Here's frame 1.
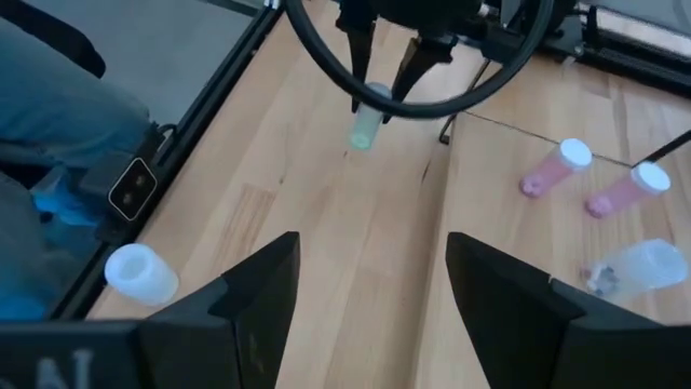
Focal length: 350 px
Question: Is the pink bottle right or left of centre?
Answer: right

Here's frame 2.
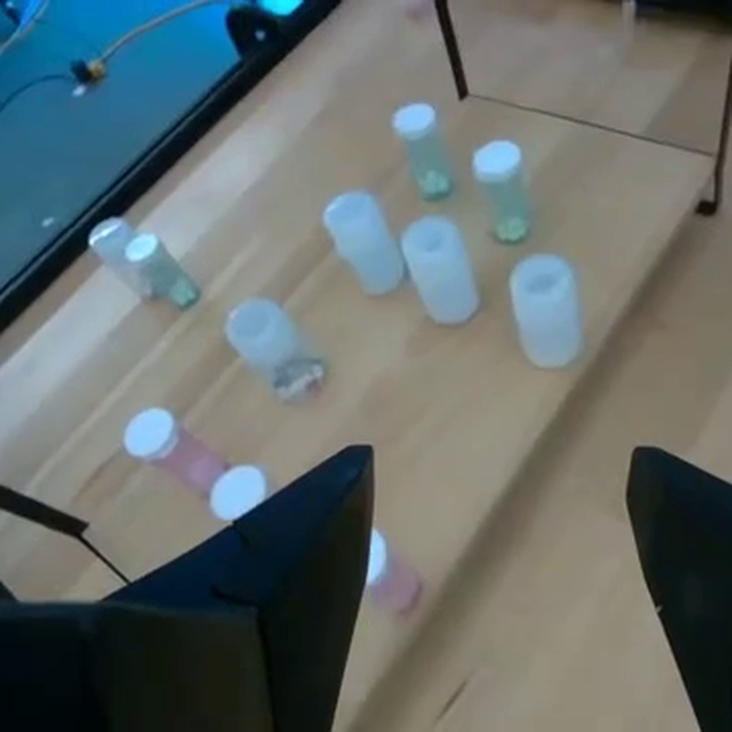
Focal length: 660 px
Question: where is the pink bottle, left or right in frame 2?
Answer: left

